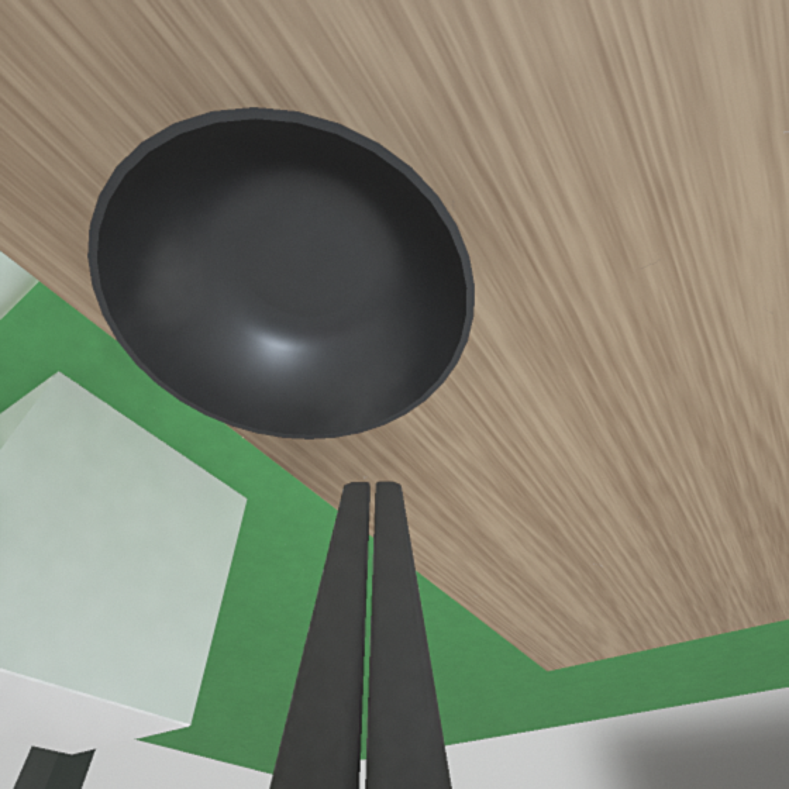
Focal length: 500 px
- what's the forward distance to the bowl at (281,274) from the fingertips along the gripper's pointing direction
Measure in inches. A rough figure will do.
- About 5 inches
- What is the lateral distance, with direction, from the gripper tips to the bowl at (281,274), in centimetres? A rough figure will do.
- Left: 5 centimetres
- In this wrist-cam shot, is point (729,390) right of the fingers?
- Yes
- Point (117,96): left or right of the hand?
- Left
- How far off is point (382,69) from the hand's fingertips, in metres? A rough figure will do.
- About 0.15 metres
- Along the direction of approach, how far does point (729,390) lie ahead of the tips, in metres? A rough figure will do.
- About 0.14 metres
